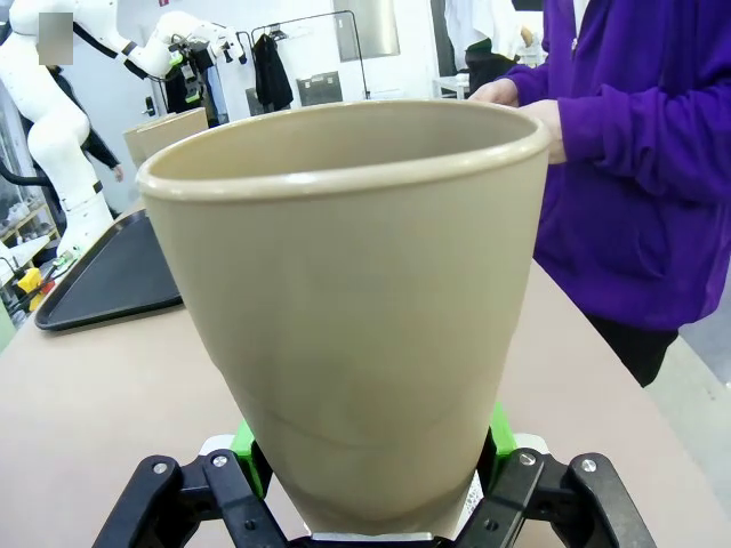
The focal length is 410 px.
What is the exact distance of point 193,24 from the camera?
77.9cm

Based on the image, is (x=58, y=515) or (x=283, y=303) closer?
(x=283, y=303)

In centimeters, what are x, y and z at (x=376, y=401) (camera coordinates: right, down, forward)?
(0.1, 2.1, 7.3)

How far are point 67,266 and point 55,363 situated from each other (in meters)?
0.617

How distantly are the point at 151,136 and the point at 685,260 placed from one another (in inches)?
25.78

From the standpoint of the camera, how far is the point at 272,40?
10.910ft

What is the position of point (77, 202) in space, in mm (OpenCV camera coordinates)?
(-674, -189, 770)

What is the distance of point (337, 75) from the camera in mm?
3761

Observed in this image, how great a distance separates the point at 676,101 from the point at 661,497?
0.402 m

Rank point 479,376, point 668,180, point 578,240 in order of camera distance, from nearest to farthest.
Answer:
point 479,376 < point 668,180 < point 578,240

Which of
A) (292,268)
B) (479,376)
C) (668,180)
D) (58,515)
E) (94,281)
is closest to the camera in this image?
(292,268)

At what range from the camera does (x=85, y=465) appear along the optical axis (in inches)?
8.47

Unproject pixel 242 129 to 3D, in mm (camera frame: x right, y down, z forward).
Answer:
(-34, -41, 101)

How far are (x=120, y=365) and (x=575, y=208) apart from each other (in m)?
0.550

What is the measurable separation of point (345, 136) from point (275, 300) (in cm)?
7.0

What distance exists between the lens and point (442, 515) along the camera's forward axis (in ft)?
0.377

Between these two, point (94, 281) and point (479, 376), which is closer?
point (479, 376)

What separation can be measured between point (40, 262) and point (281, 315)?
148.97 inches

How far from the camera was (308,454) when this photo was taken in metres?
0.087

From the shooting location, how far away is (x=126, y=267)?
46.3 cm

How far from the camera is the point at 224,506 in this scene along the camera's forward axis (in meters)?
0.083

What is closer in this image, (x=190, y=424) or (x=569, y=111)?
(x=190, y=424)

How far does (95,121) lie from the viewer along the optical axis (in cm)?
336.8
